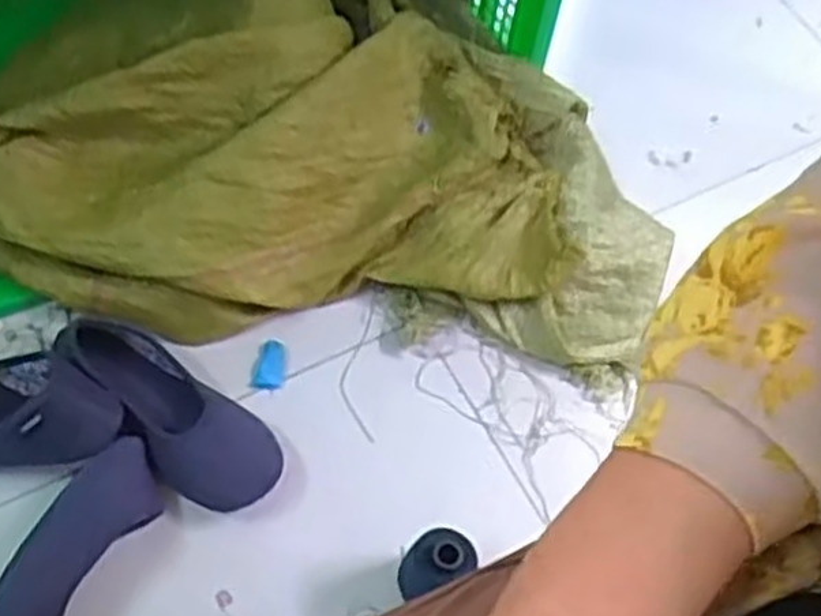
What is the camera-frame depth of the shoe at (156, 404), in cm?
89.3
